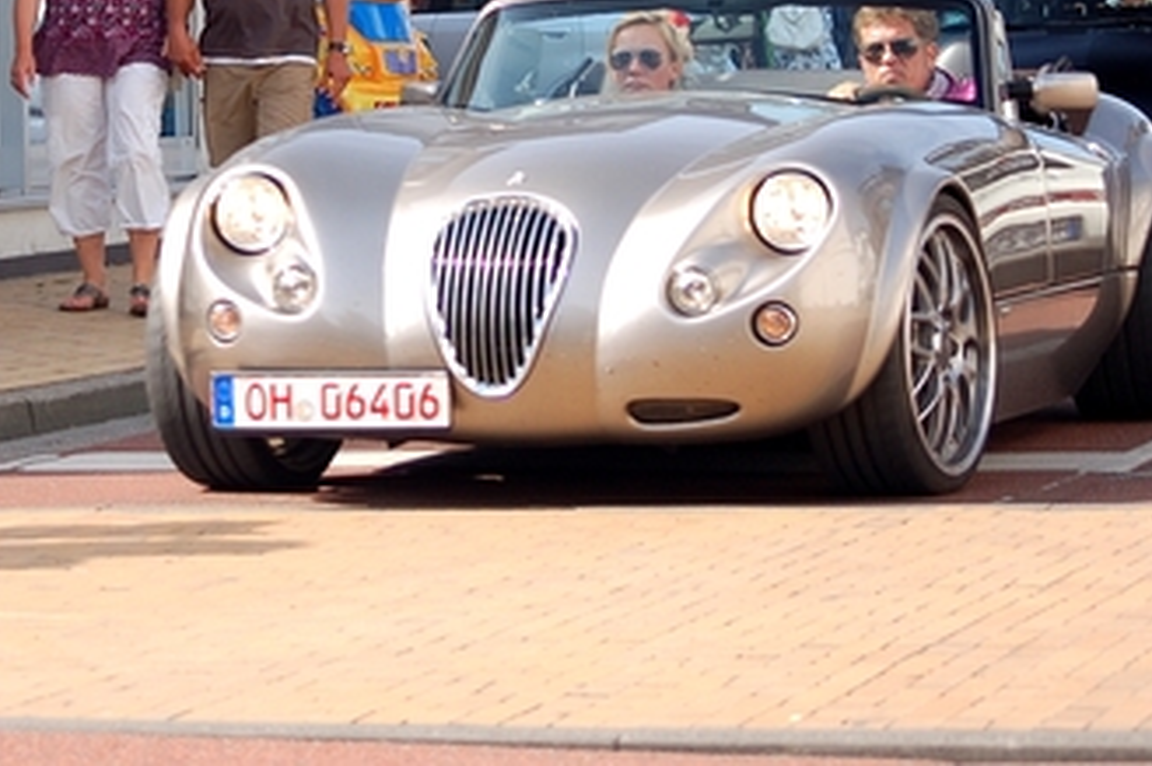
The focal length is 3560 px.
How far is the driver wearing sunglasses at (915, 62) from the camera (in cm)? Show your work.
Opposite edges: (863, 79), (972, 79)
Real size ≈ 29.5 cm
Size in pixels = 972 − 863 = 109 px
Distance from the camera = focal length × real size ÷ size in pixels = 3560 × 29.5 ÷ 109 = 963.5 cm
